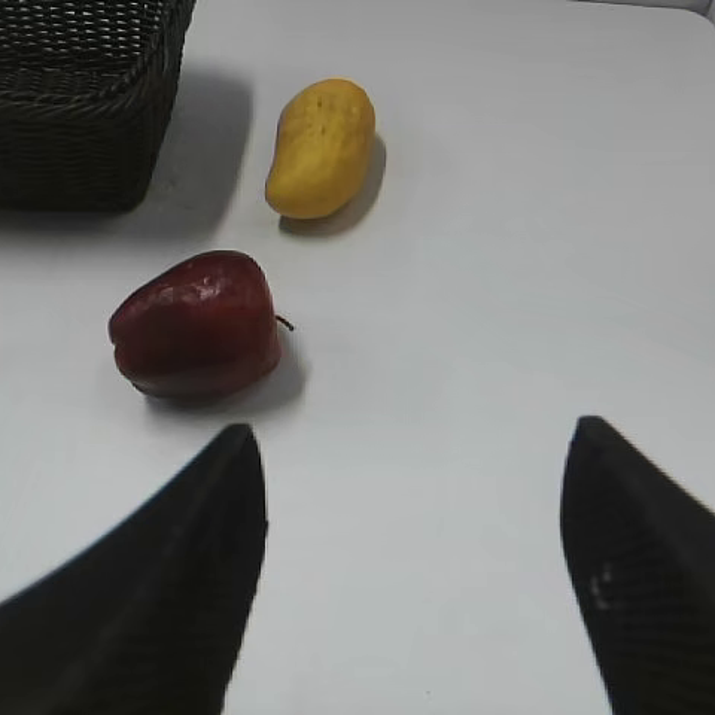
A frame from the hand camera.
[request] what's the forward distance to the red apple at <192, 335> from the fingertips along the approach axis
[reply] Approx. 20.9 cm.
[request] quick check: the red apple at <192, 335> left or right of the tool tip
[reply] Left for the red apple at <192, 335>.
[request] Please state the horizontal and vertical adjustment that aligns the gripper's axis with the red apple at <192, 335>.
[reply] Move the gripper 10.0 cm left and 6.8 cm down.
